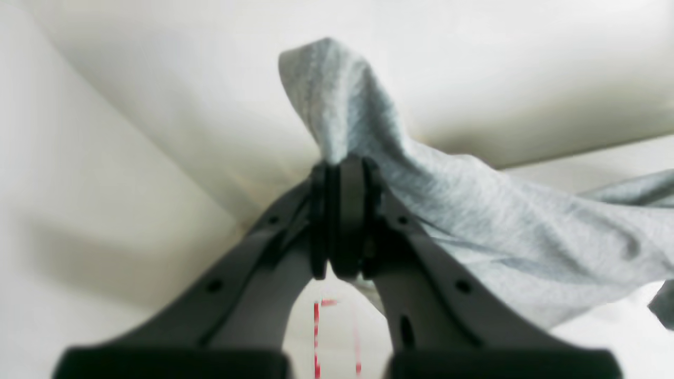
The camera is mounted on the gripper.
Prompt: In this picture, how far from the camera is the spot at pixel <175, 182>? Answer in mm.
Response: ~669mm

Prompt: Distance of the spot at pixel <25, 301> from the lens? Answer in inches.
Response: ~15.3in

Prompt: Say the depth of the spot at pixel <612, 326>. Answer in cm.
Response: ~41.0cm

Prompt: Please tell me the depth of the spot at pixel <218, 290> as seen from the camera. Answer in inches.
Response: ~2.5in

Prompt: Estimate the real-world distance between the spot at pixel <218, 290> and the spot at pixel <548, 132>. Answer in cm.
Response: ~76.8cm

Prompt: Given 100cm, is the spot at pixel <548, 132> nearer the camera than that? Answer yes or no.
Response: Yes

